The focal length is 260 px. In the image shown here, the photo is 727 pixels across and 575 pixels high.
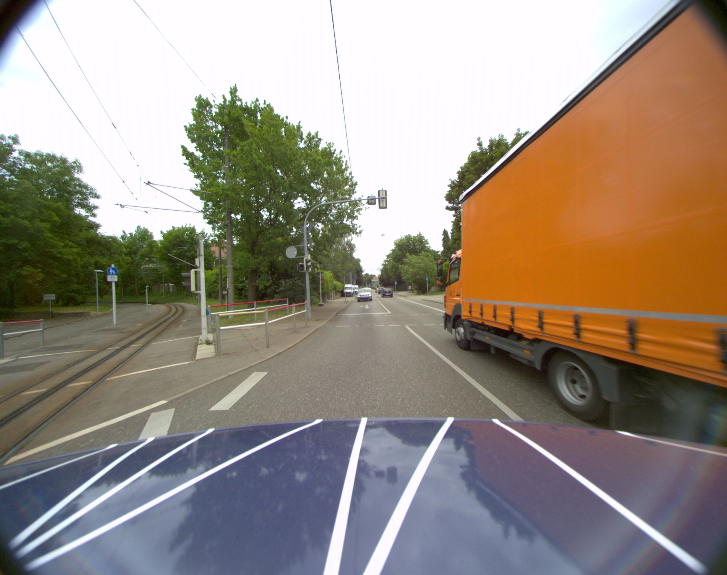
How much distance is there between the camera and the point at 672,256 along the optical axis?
1826 millimetres

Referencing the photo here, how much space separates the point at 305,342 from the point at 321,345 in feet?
2.09

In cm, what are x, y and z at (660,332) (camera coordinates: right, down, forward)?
(219, 31, 190)

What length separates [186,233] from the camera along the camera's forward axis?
42369 mm

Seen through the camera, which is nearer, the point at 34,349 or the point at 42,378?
the point at 42,378

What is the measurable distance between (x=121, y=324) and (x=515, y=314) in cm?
2067

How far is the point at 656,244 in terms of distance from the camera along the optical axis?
1915 mm

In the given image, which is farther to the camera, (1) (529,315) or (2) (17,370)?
(2) (17,370)

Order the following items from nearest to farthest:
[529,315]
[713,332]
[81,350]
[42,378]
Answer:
[713,332], [529,315], [42,378], [81,350]

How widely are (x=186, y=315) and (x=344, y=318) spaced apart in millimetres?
13317

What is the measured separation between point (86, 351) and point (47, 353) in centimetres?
111

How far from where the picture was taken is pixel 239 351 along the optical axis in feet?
22.1

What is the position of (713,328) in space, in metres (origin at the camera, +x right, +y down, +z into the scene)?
(2.21, 0.24, 1.62)

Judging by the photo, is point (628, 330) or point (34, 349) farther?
point (34, 349)

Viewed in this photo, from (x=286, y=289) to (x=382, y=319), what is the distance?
14.4 meters

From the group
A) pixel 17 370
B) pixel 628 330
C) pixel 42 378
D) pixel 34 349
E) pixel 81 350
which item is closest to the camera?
pixel 628 330

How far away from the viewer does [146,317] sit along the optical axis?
61.0 feet

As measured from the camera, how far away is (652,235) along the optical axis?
6.38ft

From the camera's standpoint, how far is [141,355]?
7348mm

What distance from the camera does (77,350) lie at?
26.9 ft

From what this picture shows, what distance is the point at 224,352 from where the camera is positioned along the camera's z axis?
668cm

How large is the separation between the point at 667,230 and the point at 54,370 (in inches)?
422

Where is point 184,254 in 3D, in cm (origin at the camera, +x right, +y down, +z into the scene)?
(-2940, -581, 4170)
